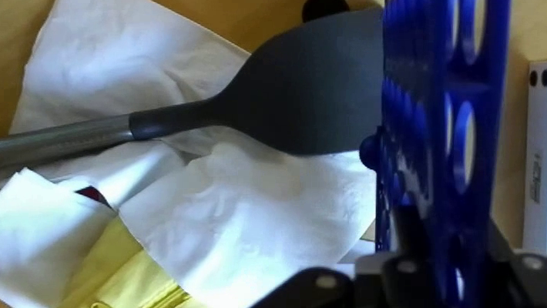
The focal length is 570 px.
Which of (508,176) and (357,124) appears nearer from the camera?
(357,124)

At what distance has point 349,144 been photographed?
34.8cm

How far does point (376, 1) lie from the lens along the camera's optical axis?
37.6cm

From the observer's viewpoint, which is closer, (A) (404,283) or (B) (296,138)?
(A) (404,283)

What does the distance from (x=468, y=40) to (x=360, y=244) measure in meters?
0.247

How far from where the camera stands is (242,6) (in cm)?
38.2

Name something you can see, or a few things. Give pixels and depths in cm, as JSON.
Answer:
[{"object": "spatula", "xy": [275, 96], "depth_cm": 35.0}, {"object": "napkin holder", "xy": [540, 154], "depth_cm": 36.6}]

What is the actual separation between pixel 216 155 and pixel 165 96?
0.193 feet

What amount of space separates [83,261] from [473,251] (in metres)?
0.311

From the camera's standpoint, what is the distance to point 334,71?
346 millimetres

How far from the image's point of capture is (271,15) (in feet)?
1.252

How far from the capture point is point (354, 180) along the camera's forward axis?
1.148 feet

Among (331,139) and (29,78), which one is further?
(29,78)

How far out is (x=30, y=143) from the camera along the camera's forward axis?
1.194ft

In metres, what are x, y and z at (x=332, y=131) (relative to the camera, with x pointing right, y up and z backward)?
(0.037, 0.014, -0.348)

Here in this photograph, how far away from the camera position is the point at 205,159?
0.364 metres

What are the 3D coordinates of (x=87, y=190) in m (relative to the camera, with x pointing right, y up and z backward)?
(-0.119, -0.024, -0.381)

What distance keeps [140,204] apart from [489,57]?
0.292 m
